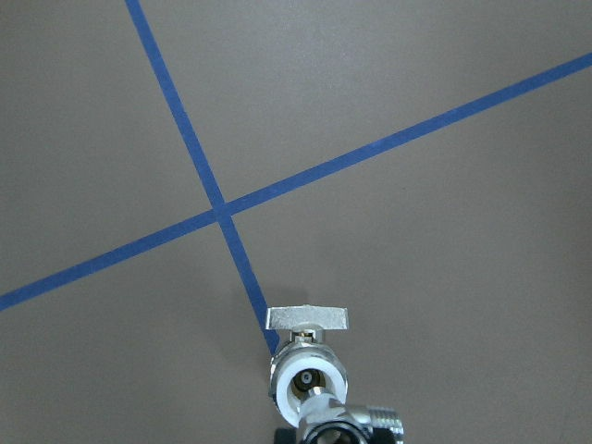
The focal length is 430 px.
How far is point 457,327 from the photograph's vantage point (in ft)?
0.98

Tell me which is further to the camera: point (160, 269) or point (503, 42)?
point (503, 42)

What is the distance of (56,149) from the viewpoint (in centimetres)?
31.7

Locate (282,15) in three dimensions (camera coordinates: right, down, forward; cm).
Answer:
(-1.1, -16.2, 33.6)

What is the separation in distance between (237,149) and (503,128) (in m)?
0.20

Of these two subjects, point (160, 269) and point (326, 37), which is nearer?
point (160, 269)

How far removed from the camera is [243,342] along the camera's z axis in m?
0.30

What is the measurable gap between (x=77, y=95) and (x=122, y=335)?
0.18 metres

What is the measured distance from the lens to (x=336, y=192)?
0.31 metres

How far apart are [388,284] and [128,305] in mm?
184

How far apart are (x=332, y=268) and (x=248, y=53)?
17.8cm

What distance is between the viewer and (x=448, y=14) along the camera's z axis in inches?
13.32

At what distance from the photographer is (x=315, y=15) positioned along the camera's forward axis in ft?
1.10

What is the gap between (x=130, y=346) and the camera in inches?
11.62

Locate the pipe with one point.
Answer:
[328, 433]

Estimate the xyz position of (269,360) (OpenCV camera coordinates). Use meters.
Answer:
(-0.018, 0.097, 0.295)

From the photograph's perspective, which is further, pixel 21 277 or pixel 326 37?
pixel 326 37

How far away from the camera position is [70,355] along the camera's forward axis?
29.4 centimetres
